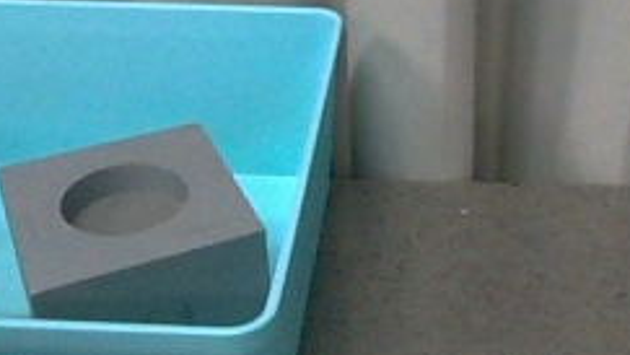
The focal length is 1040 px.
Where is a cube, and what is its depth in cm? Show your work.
Pixel: (136, 229)
Opposite edges: (18, 269), (256, 214)
Size in pixels = sqrt((256 - 18)^2 + (269 - 214)^2) = 244 px
Real size ≈ 9.0 cm
Depth = focal length * real size / size in pixels = 1040 * 9.0 / 244 = 38.4 cm
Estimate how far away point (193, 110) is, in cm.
55.5
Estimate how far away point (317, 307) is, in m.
0.488
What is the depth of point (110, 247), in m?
0.390
